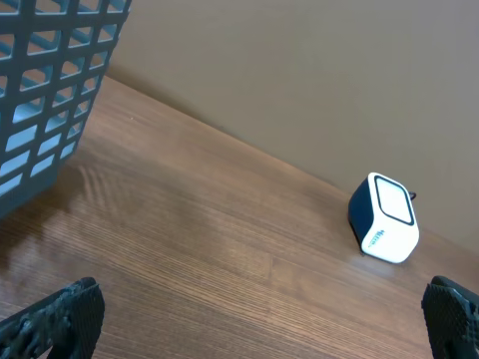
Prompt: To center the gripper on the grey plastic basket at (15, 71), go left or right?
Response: Left, judging by the image.

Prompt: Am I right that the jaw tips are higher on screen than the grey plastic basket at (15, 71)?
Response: No.

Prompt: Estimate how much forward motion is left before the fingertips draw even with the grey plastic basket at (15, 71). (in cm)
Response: 10.7 centimetres forward.

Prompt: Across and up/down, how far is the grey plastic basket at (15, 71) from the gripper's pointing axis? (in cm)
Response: Move 13.2 centimetres left and 4.9 centimetres up.

